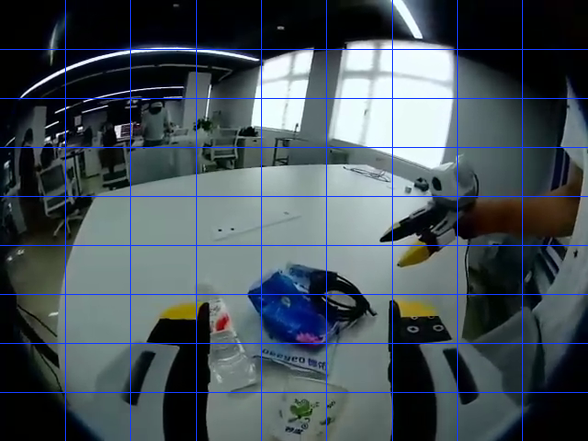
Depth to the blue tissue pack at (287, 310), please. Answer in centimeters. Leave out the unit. 26.3
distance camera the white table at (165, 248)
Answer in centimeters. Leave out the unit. 36.9
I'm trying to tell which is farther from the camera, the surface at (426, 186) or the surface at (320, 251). surface at (426, 186)
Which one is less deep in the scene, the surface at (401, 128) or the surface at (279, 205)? surface at (279, 205)
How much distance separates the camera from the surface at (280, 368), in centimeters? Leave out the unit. 20.2
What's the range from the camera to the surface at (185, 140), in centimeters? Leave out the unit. 239.2
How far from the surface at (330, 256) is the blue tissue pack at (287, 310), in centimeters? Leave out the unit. 21.6
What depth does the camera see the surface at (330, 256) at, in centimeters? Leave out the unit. 45.3
